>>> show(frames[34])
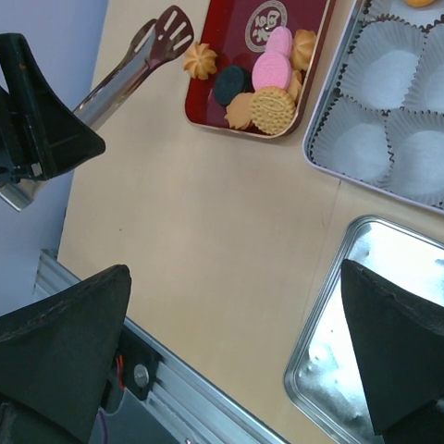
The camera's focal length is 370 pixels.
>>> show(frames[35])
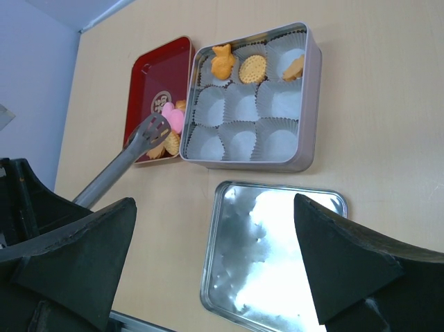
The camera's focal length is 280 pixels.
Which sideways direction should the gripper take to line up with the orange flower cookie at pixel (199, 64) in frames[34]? Left.
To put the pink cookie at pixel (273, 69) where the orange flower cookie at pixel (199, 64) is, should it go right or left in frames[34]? Left.
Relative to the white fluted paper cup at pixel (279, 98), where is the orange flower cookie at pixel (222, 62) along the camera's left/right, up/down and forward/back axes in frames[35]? Left by 79 millimetres, up by 65 millimetres, forward by 37 millimetres.
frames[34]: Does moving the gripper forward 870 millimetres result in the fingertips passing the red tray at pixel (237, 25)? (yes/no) Yes.
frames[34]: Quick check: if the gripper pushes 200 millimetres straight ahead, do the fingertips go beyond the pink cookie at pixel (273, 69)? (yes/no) No.
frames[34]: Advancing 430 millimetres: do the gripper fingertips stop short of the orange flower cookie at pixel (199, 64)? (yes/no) No.
